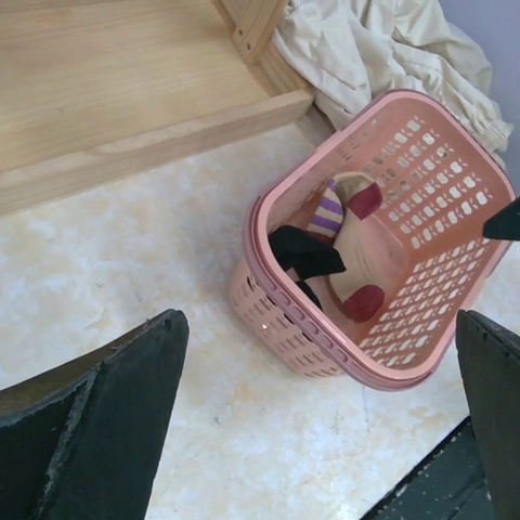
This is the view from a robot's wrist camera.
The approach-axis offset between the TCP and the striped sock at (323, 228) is 0.294 m.
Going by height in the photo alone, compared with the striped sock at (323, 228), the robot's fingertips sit lower.
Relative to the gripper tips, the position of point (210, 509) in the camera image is lower.
